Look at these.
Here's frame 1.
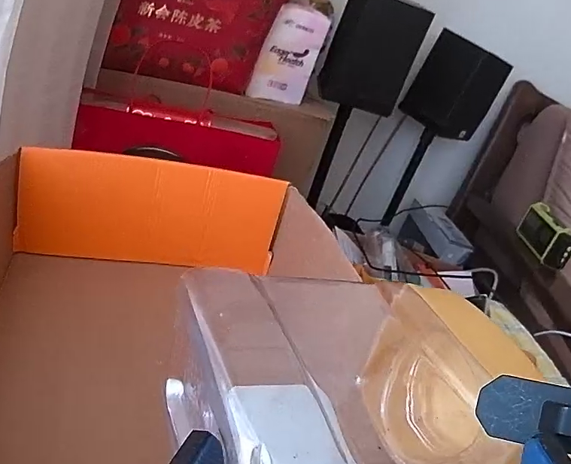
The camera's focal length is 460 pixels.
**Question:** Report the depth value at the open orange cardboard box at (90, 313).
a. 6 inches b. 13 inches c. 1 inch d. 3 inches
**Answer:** b

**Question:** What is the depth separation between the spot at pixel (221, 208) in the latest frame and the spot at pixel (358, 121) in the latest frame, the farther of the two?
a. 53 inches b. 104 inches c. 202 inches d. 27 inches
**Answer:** d

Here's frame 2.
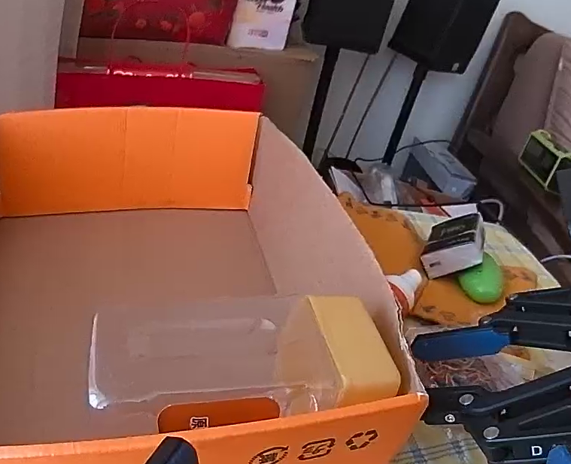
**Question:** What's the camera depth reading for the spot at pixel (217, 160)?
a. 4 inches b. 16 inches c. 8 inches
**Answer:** b

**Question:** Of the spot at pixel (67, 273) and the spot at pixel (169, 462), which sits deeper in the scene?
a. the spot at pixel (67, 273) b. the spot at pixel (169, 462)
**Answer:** a

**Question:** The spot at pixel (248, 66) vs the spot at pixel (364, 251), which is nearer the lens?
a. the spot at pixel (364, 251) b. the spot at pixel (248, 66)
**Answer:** a

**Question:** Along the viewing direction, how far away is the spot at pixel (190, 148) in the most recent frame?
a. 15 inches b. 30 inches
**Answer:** a

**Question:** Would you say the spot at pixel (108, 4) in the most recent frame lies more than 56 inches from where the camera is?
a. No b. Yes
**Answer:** a

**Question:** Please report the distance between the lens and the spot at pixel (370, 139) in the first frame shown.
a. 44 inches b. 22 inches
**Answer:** a

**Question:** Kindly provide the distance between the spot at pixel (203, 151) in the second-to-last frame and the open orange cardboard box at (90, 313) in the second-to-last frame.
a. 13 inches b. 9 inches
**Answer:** a

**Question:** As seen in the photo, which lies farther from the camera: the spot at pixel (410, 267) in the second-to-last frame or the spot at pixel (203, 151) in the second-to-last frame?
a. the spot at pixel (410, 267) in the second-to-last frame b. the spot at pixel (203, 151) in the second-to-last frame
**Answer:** a

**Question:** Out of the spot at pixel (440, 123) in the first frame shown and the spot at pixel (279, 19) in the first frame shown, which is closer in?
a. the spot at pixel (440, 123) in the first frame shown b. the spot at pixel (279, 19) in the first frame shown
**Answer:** b

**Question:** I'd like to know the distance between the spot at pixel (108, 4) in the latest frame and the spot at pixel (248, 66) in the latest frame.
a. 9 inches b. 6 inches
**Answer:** a

